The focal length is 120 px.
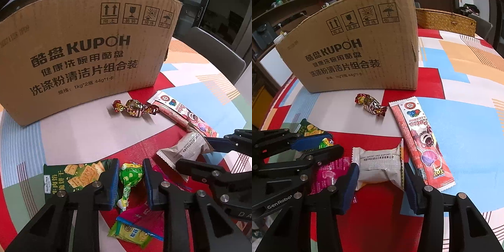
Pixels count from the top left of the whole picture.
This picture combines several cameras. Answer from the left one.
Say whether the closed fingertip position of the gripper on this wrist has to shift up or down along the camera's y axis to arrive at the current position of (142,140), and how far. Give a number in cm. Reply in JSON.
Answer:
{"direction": "up", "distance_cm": 2.3}

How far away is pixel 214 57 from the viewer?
0.376 m

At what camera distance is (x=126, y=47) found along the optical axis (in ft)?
0.362

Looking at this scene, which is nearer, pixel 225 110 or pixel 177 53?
pixel 225 110

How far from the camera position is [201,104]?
0.635 ft

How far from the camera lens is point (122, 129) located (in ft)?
0.497

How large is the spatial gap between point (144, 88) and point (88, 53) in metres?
0.117

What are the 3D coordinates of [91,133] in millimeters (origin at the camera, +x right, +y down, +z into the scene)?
(-44, 9, 145)

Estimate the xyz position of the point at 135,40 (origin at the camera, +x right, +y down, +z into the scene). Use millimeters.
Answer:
(9, -94, 106)

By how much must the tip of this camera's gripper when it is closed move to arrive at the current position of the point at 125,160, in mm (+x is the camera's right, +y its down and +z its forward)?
(-6, -2, 2)

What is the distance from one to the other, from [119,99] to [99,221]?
0.165m

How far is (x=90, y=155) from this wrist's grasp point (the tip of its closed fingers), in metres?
0.047

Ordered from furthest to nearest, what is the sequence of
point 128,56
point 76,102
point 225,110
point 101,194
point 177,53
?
point 177,53 → point 225,110 → point 76,102 → point 128,56 → point 101,194

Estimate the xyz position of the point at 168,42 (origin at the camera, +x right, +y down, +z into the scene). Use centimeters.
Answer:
(5.3, -10.9, 12.0)

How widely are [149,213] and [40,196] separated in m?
0.125

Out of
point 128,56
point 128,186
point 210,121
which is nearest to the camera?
point 128,186

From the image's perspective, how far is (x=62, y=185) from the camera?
9.9cm

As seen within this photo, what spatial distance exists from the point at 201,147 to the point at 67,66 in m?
0.174

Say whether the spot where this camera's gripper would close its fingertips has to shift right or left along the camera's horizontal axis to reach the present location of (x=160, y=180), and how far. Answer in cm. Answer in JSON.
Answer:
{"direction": "right", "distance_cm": 2.1}

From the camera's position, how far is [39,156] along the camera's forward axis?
121mm

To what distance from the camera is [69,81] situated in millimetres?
120

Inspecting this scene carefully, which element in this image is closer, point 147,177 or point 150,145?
point 147,177

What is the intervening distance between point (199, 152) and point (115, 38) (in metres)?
0.154

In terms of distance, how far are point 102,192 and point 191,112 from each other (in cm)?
16.2

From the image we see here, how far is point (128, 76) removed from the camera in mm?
154

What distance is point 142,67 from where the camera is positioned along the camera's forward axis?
14.8cm

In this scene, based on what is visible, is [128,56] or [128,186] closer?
[128,186]
